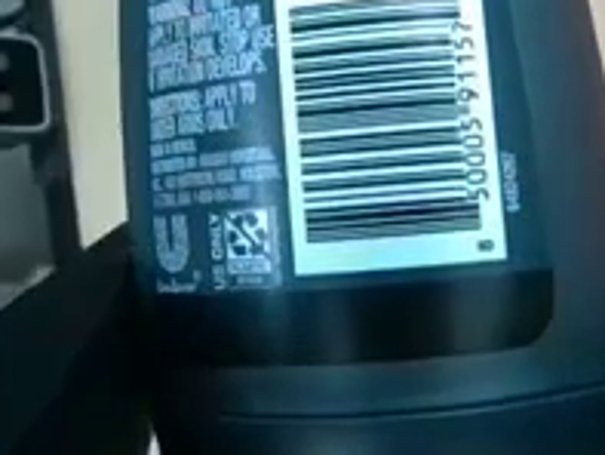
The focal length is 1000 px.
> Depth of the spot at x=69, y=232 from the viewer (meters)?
0.444 meters.
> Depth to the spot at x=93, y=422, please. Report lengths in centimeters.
8.1 centimeters.
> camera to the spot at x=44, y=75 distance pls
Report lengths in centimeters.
43.5 centimeters.
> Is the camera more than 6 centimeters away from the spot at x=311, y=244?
Yes.
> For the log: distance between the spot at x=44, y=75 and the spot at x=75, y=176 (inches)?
1.8 inches.
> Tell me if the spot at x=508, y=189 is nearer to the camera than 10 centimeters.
Yes.
